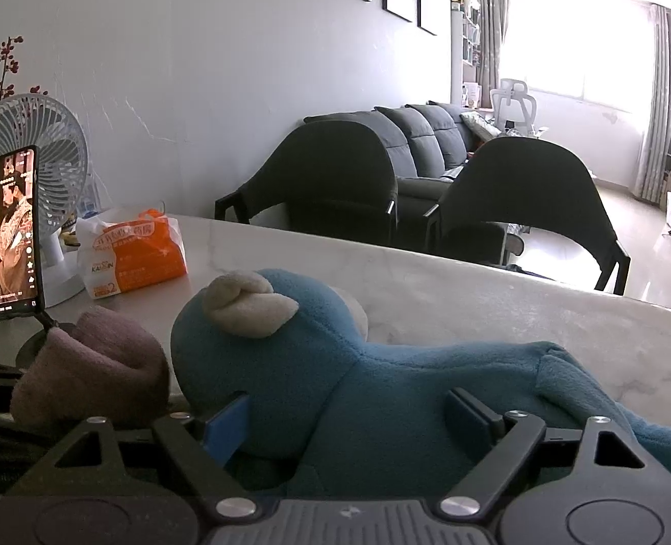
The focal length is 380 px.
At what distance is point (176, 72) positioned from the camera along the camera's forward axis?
2.920ft

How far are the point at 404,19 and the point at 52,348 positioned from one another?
8.676 ft

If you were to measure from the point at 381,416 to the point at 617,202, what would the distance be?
4360 mm

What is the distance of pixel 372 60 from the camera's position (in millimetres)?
1850

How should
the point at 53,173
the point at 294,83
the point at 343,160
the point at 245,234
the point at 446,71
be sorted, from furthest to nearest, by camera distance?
the point at 446,71, the point at 294,83, the point at 343,160, the point at 245,234, the point at 53,173

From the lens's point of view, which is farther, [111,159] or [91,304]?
[111,159]

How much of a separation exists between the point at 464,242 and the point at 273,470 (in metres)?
1.058

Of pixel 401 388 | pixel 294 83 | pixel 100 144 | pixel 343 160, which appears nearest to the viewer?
pixel 401 388

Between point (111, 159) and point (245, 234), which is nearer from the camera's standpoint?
point (245, 234)

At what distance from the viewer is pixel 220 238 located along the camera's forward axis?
0.547 metres

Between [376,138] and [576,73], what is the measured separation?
392.5cm

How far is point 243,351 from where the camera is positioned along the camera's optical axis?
0.165m

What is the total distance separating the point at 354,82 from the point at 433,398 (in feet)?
6.211

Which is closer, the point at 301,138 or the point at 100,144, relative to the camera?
the point at 100,144

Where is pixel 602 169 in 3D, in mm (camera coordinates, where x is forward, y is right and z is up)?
(3565, 3100, 1302)

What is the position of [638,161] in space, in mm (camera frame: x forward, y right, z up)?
(3280, 3485, 1410)

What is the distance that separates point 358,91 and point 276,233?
5.062 ft

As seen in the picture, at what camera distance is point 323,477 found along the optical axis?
0.144m

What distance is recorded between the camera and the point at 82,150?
367 millimetres

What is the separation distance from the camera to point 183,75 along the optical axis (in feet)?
2.998

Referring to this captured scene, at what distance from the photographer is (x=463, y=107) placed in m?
3.305

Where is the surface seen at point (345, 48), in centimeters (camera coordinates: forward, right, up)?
(158.7, 3.6, 106.9)

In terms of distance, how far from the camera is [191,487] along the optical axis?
5.9cm
